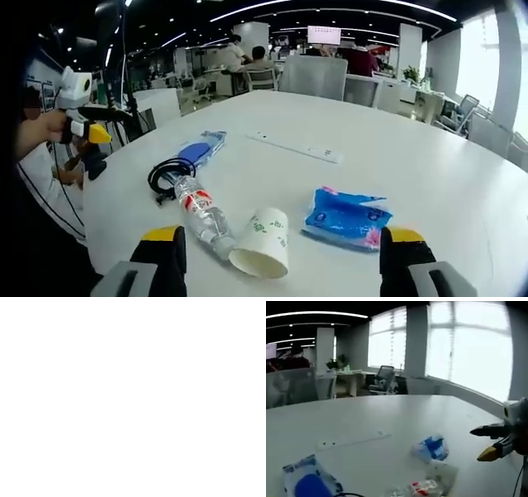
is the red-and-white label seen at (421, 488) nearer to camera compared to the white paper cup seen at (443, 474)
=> yes
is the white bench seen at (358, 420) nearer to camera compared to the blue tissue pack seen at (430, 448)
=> no
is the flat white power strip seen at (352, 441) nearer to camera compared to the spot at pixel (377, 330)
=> yes
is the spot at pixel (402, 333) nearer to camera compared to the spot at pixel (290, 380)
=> no
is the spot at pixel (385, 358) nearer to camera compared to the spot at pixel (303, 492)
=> no
